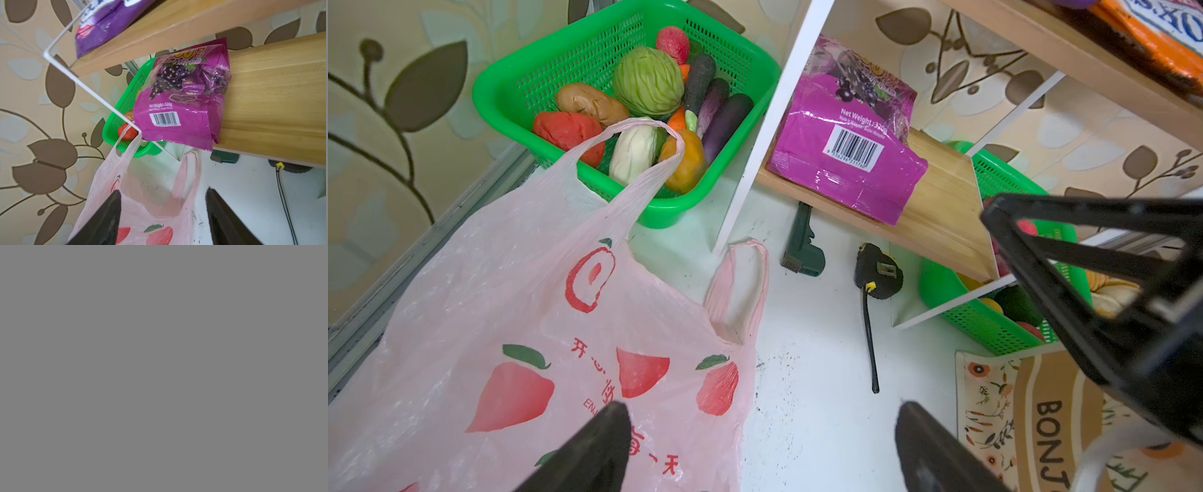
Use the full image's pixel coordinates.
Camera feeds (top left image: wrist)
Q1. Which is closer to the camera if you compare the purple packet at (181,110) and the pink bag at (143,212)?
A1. the purple packet

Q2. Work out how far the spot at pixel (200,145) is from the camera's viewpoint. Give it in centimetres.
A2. I'd estimate 19.4 cm.

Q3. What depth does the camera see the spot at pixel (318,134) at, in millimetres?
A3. Its depth is about 153 mm.

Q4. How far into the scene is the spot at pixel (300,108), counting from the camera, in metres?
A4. 0.173 m or so.

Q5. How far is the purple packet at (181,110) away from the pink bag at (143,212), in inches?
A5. Close to 8.5 in.

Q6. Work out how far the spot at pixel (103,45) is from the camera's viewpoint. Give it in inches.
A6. Maybe 5.1 in.

